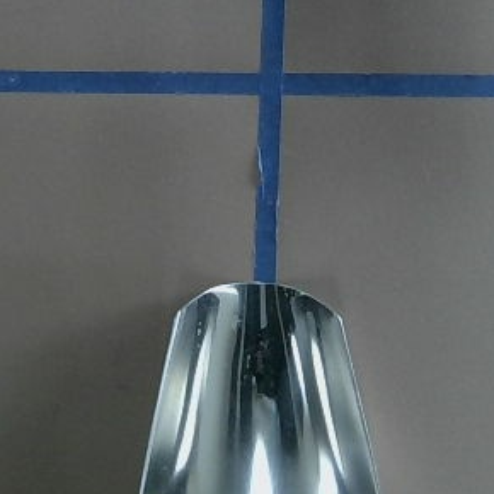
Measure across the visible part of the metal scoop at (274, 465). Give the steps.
Physical span ≈ 9.6 cm
Edge pixels: (145, 465), (373, 465)
Apparent span = 373 − 145 = 228 px
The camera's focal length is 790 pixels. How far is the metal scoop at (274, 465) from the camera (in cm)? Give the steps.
Distance = focal length × physical span / apparent span = 790 × 9.6 / 228 = 33.3 cm
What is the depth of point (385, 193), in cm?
35.0
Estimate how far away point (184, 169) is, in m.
0.36
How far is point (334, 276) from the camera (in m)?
0.35
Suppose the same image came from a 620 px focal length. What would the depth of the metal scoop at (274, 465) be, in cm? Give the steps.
Distance = focal length × physical span / apparent span = 620 × 9.6 / 228 = 26.1 cm
